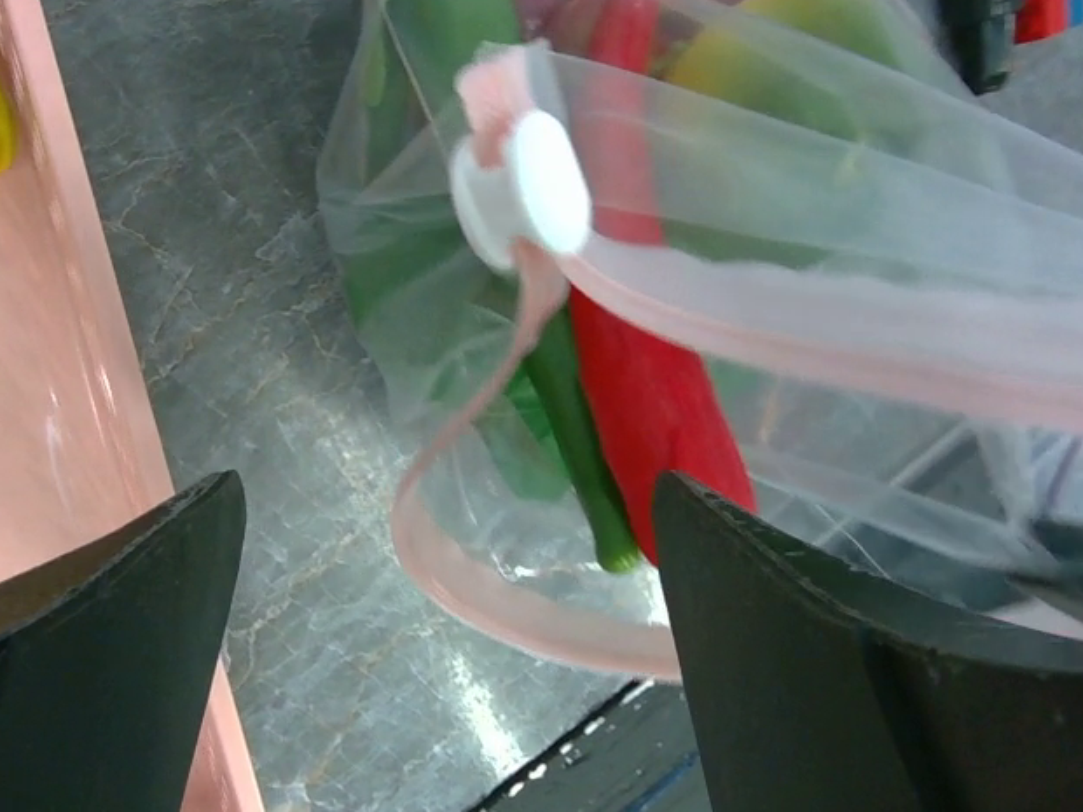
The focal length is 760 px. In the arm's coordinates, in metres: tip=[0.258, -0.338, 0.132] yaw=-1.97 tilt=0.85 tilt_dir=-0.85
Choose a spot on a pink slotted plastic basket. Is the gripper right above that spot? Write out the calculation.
Pink slotted plastic basket: pixel (81, 376)
Going straight down, the gripper lands at: (290, 404)
Offset right in the picture ≈ -0.065 m
Offset up in the picture ≈ 0.014 m
Picture right, in the arm's axes = (cos(yaw), sin(yaw)) = (cos(-1.97), sin(-1.97)) = (-0.389, -0.921)
Picture up, in the arm's axes = (-sin(yaw), cos(yaw)) = (0.921, -0.389)
Move = offset right × picture right + offset up × picture up = -0.065 × (-0.389, -0.921) + 0.014 × (0.921, -0.389) = (0.038, 0.054) m
Target = tip + move = (0.258, -0.338) + (0.038, 0.054) = (0.296, -0.284) m
Distance to move = √(0.038² + 0.054²) = 0.066 m
Lined up (within 0.02 m)? 0.066 ≥ 0.02, so no
